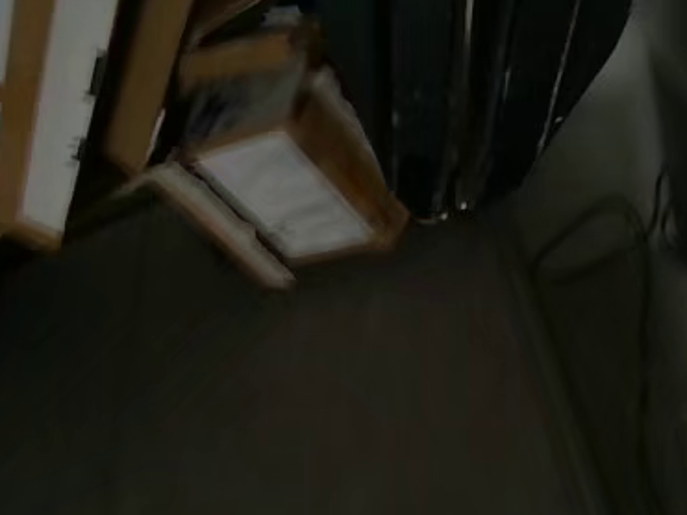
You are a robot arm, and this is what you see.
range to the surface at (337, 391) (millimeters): 672
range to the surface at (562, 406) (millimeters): 588
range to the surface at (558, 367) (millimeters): 625
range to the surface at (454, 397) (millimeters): 621
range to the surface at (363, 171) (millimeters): 665
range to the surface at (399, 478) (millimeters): 587
